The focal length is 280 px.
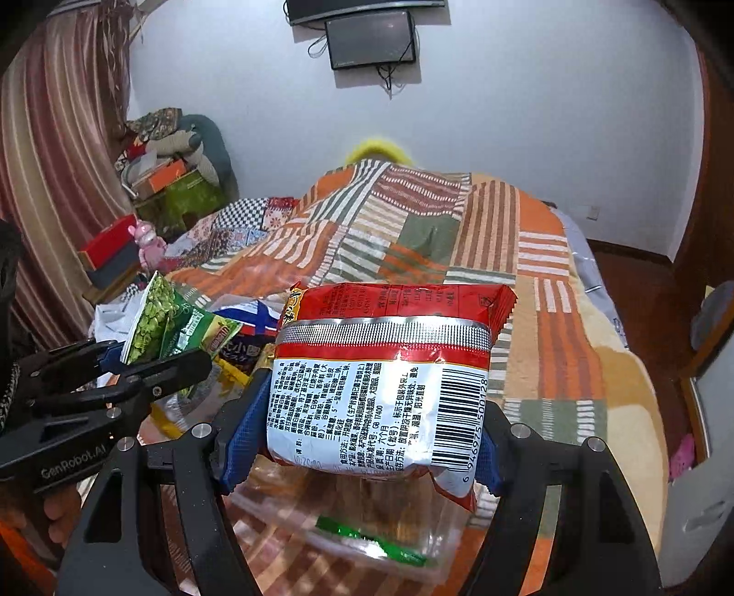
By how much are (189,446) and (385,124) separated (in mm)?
1480

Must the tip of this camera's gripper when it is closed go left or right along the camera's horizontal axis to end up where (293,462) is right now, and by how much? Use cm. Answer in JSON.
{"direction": "left", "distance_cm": 2.3}

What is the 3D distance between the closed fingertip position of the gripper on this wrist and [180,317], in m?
0.106

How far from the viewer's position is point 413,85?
3.369ft

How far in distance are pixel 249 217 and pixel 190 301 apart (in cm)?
70.3

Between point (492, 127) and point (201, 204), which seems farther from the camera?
point (201, 204)

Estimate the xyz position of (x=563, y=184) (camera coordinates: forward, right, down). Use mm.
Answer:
(1140, 1106, -650)

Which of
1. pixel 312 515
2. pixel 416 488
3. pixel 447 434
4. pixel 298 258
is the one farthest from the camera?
pixel 298 258

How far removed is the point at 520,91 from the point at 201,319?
59.98 inches

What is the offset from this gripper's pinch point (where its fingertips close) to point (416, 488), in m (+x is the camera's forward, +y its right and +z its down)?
(0.005, 0.032, 0.068)

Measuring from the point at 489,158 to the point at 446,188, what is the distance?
0.888 metres

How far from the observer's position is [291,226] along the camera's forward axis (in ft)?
1.806

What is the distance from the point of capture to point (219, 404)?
0.577 ft

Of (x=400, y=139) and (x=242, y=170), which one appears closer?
(x=400, y=139)

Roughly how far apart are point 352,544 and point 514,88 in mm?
1579

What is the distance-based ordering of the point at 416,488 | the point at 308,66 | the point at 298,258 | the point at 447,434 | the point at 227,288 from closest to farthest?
1. the point at 447,434
2. the point at 416,488
3. the point at 227,288
4. the point at 298,258
5. the point at 308,66

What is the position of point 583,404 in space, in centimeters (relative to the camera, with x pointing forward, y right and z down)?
(17.5, 19.2, 8.6)

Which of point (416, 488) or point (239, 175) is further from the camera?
point (239, 175)

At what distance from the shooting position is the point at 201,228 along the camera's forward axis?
3.315 ft

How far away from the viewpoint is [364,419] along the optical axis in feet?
0.258

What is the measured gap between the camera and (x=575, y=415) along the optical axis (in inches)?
6.72

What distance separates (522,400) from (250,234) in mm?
941

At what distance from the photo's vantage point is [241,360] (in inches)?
8.48

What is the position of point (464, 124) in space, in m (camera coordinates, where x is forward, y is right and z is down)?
(1.101, 0.510, -0.873)

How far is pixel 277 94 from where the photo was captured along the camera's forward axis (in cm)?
115.7

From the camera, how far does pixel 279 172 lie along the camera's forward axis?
1485mm

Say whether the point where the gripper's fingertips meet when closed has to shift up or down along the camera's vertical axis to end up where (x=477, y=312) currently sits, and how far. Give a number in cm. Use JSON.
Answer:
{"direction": "up", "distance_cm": 3.4}
